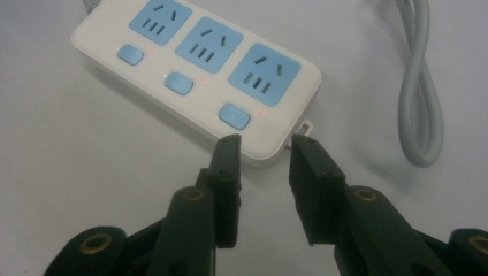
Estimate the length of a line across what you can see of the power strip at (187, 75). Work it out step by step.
Real size ≈ 7.1 cm
Opposite edges: (168, 110), (219, 18)
Size in pixels = √((219 − 168)² + (110 − 18)²) = 105 px
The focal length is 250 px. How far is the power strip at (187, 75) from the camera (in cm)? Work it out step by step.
Depth = focal length × real size ÷ size in pixels = 250 × 7.1 ÷ 105 = 16.9 cm
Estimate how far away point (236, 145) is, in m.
0.095
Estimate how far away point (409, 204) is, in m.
0.153
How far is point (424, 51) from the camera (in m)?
0.139
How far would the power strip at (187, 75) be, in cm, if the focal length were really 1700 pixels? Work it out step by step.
Depth = focal length × real size ÷ size in pixels = 1700 × 7.1 ÷ 105 = 115.0 cm
